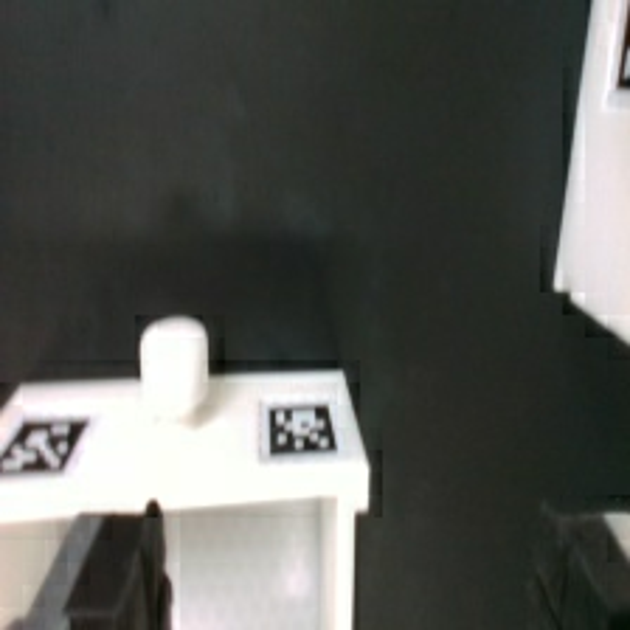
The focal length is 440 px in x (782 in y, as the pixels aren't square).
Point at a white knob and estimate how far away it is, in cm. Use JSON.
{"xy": [172, 350], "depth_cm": 12.9}
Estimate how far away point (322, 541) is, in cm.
17.0
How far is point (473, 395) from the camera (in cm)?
17.7
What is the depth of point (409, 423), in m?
0.18
